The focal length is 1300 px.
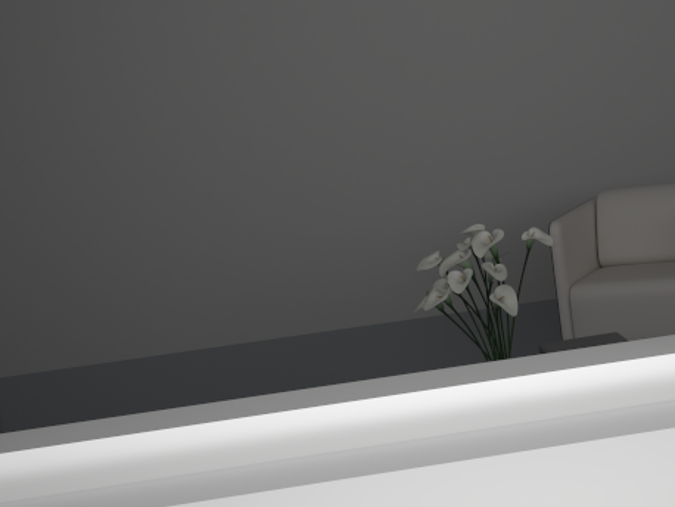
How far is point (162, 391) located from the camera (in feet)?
21.4

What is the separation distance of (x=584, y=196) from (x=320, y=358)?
5.98ft

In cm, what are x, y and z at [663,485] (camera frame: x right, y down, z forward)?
(51, 36, 206)

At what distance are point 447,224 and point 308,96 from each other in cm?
107

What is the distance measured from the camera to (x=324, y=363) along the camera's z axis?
6.62 meters

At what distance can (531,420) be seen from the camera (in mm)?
1720

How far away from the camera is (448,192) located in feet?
24.2

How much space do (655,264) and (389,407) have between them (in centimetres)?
437

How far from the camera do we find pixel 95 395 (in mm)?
6659

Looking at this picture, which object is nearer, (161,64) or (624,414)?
(624,414)

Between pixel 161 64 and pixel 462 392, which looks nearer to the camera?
pixel 462 392

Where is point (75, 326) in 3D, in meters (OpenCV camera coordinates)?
(-1.42, 0.38, 7.47)

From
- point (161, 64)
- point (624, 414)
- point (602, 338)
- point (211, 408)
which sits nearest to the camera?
point (624, 414)

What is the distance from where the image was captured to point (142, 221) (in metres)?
7.40

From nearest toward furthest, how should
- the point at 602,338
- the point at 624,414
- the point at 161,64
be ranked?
the point at 624,414 < the point at 602,338 < the point at 161,64

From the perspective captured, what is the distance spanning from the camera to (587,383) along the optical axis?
1715 mm

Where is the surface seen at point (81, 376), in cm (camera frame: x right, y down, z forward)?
(-133, 62, 720)

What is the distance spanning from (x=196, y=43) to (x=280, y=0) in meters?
0.52

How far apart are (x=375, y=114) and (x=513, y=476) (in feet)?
17.7

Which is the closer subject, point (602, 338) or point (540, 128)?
point (602, 338)

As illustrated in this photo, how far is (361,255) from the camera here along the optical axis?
24.3 ft

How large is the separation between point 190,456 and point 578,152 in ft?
19.3

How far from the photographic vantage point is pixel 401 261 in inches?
292
